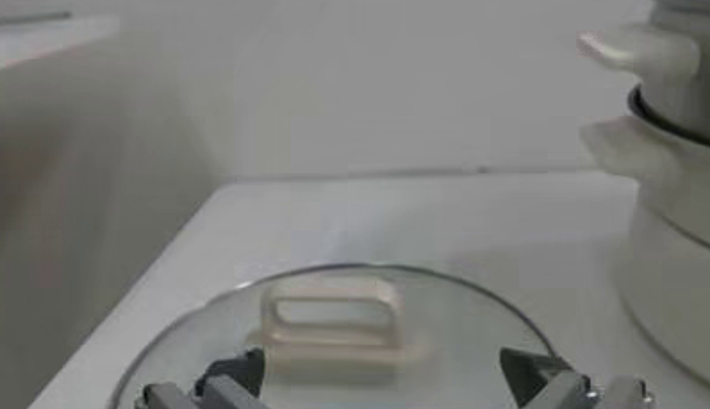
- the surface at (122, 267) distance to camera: 0.796 m.
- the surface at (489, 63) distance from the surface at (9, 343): 0.790 m.
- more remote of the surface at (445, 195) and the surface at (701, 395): The surface at (445, 195).
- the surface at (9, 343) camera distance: 0.867 m.
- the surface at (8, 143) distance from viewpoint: 0.743 m.
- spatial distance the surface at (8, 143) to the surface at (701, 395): 0.785 m.
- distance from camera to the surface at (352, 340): 0.355 m.
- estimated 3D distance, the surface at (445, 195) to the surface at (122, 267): 0.454 m.
